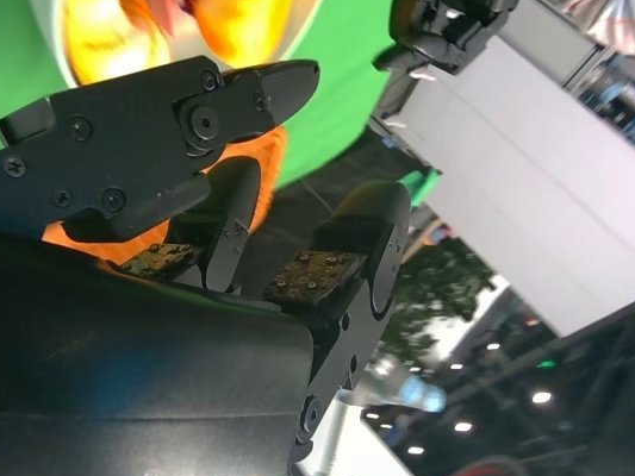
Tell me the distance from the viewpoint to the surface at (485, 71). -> Depth: 2339 mm.
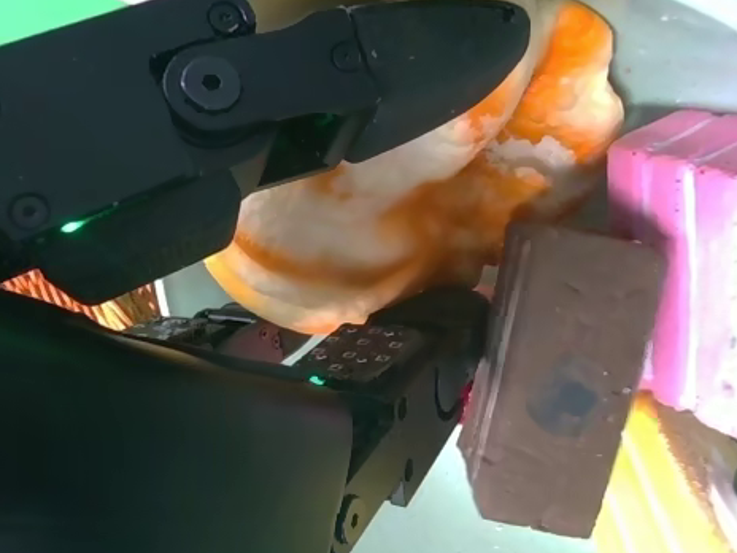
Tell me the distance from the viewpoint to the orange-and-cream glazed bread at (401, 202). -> Depth: 158 mm.
